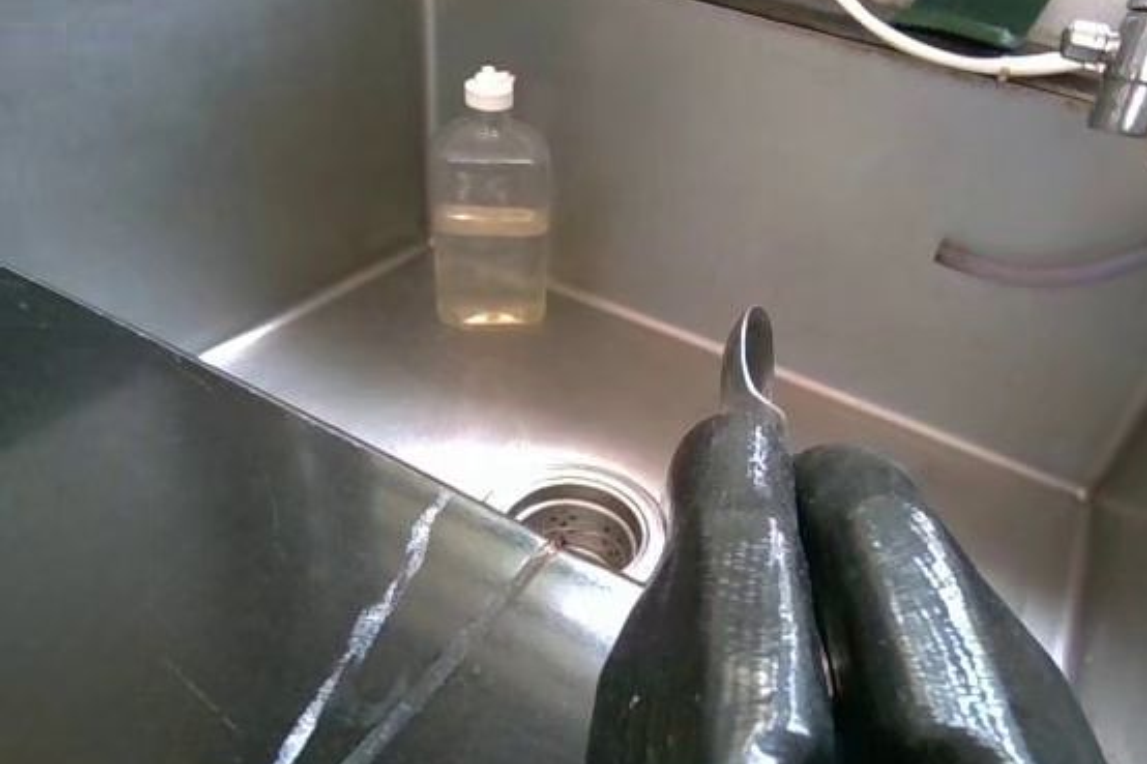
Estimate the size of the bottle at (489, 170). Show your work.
Physical size ~ 16.3 cm
Opposite edges: (489, 67), (489, 326)
Size in the image = 326 - 67 = 259 px
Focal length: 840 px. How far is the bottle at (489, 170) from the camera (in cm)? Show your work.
Depth = focal length * physical size / size in the image = 840 * 16.3 / 259 = 52.9 cm
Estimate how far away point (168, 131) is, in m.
0.43
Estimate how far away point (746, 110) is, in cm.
48.6
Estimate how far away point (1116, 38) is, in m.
0.30
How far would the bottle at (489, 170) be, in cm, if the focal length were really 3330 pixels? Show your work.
Depth = focal length * physical size / size in the image = 3330 * 16.3 / 259 = 209.6 cm
